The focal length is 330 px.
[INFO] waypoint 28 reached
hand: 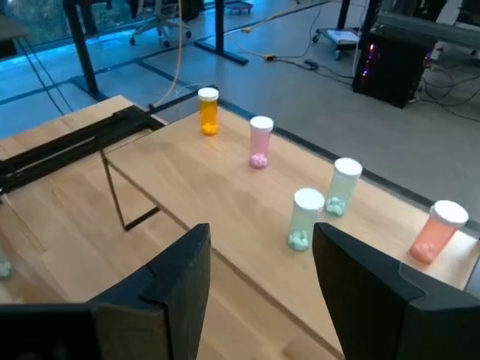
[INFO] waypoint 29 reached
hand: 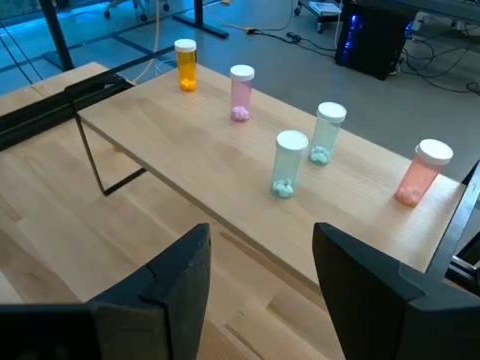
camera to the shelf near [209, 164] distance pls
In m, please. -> Looks like 0.34 meters.
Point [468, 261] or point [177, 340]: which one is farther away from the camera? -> That's point [468, 261].
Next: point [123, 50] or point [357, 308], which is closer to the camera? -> Point [357, 308], I think.
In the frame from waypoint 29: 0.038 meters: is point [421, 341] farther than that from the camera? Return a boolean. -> true
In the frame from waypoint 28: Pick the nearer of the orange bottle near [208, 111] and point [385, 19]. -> I'd say the orange bottle near [208, 111].
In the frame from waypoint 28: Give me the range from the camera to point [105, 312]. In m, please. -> Somewhere near 0.04 meters.
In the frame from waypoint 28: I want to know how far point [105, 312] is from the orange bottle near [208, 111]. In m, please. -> The distance is about 0.42 meters.
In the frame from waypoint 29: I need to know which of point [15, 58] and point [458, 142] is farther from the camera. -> Point [15, 58] is further away.
